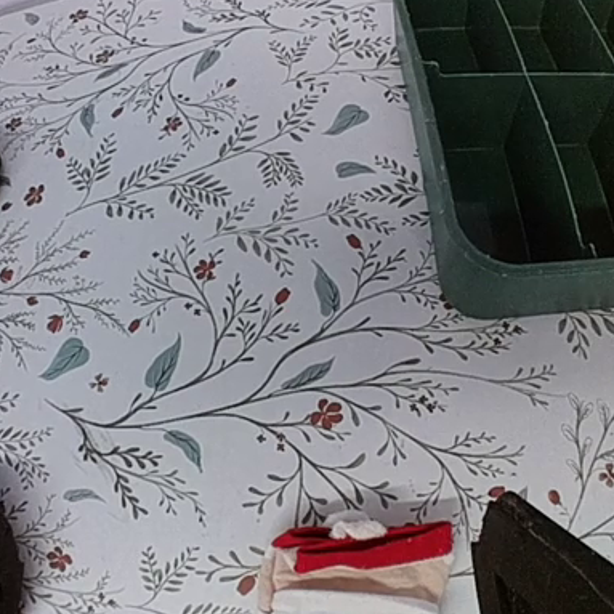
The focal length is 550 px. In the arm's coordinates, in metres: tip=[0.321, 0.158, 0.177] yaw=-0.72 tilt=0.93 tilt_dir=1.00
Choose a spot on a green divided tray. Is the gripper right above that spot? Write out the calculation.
Green divided tray: pixel (560, 117)
Where the gripper would land: (315, 523)
Gap right in the picture: about 0.163 m
Gap up in the picture: about 0.198 m
Picture right, in the arm's axes = (cos(yaw), sin(yaw)) = (cos(-0.72), sin(-0.72)) = (0.752, -0.659)
Picture up, in the arm's axes = (-sin(yaw), cos(yaw)) = (0.659, 0.752)
Move = gap right * picture right + gap up * picture up = 0.163 * (0.752, -0.659) + 0.198 * (0.659, 0.752) = (0.253, 0.041) m
Target = tip + move = (0.321, 0.158) + (0.253, 0.041) = (0.574, 0.199) m
Distance to move = sqrt(0.253^2 + 0.041^2) = 0.256 m
Lined up (within 0.02 m)? 0.256 >= 0.02, so no
